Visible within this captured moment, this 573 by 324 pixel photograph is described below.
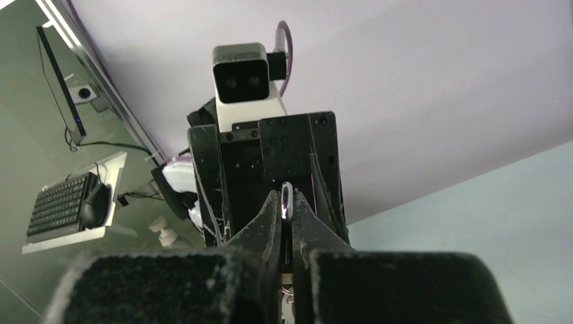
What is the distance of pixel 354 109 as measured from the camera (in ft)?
2.356

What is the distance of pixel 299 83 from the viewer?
697 millimetres

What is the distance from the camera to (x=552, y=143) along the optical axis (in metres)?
0.740

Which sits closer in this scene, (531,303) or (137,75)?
(531,303)

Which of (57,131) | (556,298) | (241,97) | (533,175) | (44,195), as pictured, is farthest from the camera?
(57,131)

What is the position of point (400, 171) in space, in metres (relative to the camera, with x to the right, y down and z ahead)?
(0.301, 0.023, 0.782)

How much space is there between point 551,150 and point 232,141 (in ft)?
2.579

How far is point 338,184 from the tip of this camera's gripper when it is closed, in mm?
64

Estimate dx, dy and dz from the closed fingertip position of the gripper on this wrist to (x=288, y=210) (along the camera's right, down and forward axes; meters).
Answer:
(0.000, 0.001, -0.037)

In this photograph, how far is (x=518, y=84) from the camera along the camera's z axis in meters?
0.686

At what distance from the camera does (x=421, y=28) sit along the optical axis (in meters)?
0.643

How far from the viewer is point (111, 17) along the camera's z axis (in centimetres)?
64.1

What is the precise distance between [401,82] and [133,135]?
668 mm

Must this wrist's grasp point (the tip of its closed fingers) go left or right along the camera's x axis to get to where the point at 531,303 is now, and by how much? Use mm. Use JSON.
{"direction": "right", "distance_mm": 349}

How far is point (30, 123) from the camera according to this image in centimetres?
84.1

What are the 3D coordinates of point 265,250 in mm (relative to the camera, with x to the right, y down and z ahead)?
(-6, 22, 75)

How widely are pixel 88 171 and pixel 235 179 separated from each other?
643mm

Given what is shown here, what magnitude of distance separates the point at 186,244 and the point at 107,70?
49.0 centimetres

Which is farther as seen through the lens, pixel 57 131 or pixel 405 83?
pixel 57 131

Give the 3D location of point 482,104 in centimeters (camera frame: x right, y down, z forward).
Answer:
(47.6, -14.3, 70.7)

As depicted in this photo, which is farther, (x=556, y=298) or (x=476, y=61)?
(x=476, y=61)

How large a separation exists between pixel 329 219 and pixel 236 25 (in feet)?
1.951

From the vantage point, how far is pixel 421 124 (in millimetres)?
730

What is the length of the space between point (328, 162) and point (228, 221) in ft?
0.273

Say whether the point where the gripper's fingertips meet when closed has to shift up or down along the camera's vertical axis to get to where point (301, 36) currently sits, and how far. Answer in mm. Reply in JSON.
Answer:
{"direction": "up", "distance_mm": 305}

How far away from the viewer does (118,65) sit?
2.241 ft

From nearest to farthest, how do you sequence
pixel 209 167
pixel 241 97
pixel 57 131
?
pixel 209 167 < pixel 241 97 < pixel 57 131
